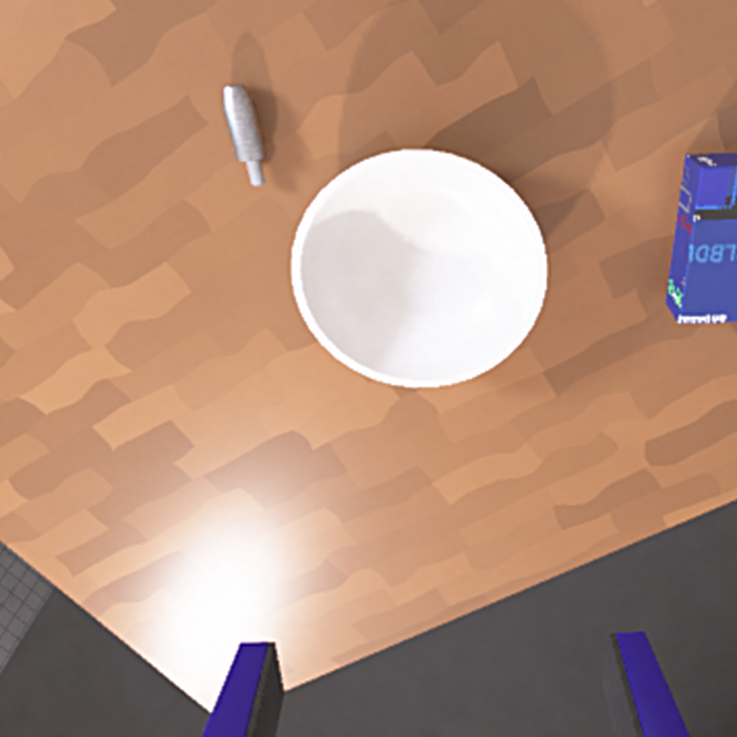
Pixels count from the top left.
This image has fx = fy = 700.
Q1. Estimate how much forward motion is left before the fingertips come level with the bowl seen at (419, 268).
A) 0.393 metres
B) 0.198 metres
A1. B

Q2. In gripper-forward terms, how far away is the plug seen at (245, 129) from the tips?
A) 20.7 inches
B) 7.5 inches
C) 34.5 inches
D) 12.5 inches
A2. B

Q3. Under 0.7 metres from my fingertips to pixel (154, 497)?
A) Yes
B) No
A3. A

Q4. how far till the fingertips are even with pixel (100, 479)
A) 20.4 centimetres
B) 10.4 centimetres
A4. A

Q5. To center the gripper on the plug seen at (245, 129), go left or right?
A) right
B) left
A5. B

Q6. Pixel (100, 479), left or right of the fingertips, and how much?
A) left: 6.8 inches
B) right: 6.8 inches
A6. A

